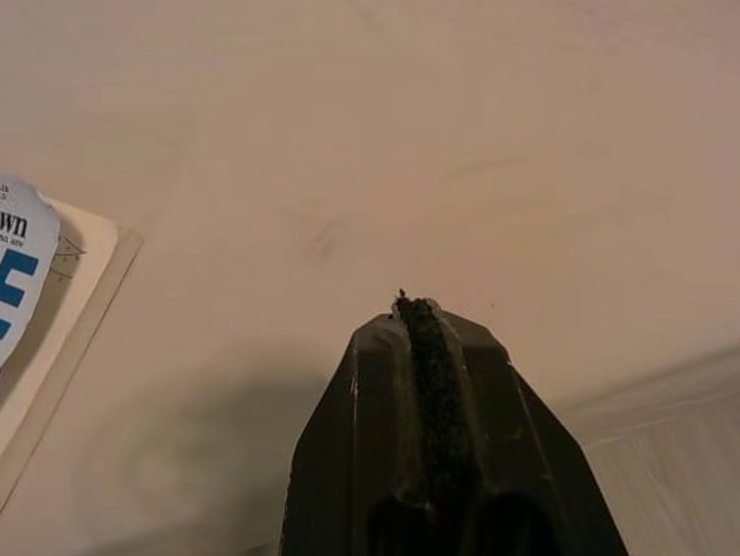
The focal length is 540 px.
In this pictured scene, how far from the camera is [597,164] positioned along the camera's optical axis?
0.964 feet

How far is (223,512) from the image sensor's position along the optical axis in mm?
241

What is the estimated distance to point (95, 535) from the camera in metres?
0.232

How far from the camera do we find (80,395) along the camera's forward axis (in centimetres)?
23.9

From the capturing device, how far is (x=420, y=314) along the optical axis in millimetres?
89

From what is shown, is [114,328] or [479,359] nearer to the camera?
[479,359]

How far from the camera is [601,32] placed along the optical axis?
318mm

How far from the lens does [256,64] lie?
306 mm

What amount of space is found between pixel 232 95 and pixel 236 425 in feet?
0.593

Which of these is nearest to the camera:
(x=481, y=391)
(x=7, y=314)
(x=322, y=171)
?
(x=481, y=391)

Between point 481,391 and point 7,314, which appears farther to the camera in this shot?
point 7,314

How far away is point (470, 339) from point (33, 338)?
232mm

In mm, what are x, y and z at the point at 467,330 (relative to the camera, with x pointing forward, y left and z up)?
(85, -16, -8)

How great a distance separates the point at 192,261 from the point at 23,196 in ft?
0.275

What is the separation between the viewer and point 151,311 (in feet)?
0.840

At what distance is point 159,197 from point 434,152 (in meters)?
0.150

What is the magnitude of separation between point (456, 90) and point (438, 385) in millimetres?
265

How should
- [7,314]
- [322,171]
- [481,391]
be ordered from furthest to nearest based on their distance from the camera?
[322,171] → [7,314] → [481,391]

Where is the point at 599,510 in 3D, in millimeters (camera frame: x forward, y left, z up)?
(62, -27, -27)

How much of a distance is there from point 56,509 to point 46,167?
0.571ft

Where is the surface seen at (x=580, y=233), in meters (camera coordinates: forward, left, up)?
(0.283, -0.111, 0.023)

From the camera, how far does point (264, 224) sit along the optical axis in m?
0.274
